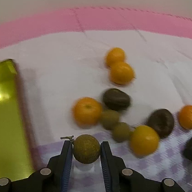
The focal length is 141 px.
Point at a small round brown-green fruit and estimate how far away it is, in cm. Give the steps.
Pixel: (86, 152)
Opposite edges: (86, 134), (86, 164)
Span in the image = 164 - 134 = 30 px
Actual span ~ 2.6 cm
Depth = focal length * actual span / span in the image = 141 * 2.6 / 30 = 12.2 cm
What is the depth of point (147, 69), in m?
0.246
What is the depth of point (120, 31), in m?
0.306
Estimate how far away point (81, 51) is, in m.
0.260
